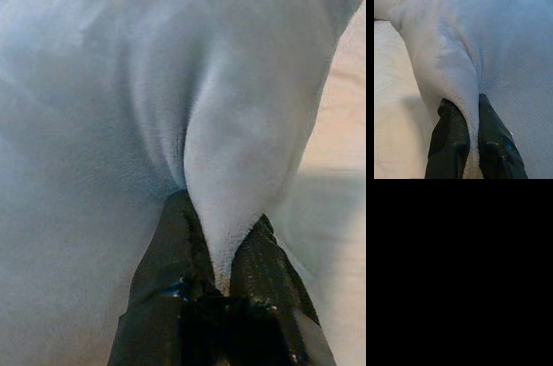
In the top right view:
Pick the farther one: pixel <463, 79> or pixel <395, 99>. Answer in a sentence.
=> That's pixel <395, 99>.
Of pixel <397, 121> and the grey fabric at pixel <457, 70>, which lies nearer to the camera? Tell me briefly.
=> the grey fabric at pixel <457, 70>
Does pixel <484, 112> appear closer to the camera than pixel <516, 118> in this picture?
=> Yes
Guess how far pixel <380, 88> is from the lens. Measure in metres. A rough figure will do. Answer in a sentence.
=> That's 0.41 m.
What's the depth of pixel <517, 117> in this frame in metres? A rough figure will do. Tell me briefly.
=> Approximately 0.10 m.
